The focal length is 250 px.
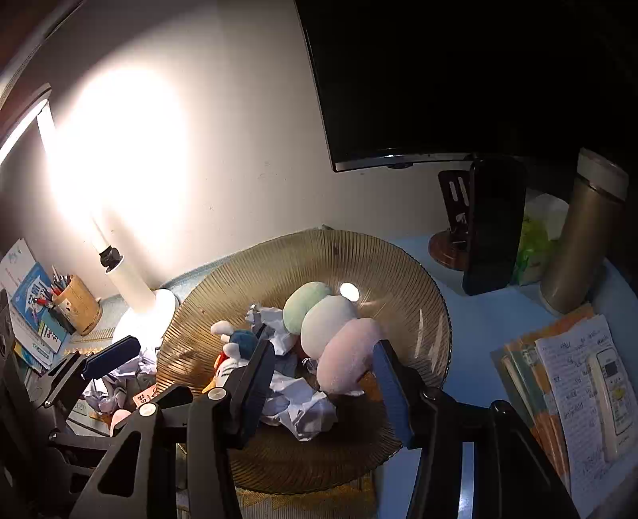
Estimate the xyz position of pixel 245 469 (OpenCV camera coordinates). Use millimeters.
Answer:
(-53, 132, 130)

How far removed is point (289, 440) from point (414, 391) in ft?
0.452

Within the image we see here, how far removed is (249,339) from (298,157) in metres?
0.227

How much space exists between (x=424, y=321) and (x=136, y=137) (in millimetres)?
424

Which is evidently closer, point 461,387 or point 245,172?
point 461,387

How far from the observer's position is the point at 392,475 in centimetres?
14.9

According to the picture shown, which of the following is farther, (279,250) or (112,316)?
(112,316)

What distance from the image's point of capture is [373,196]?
32.4cm

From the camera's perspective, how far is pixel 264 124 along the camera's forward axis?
25.4 centimetres

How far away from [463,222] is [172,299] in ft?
1.466

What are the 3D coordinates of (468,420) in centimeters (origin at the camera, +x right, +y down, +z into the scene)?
(5.1, 4.9, 6.5)

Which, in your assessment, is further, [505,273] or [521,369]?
[505,273]

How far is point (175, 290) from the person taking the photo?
38.1 cm

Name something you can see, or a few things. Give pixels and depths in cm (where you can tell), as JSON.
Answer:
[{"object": "three-ball plush", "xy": [331, 332], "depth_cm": 16.9}, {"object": "flask", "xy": [578, 239]}, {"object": "plate", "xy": [398, 272], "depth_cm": 23.1}]

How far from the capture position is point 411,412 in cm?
7.1

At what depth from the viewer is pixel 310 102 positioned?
239 mm

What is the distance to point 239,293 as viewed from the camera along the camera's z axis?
300mm

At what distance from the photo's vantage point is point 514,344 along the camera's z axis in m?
0.182
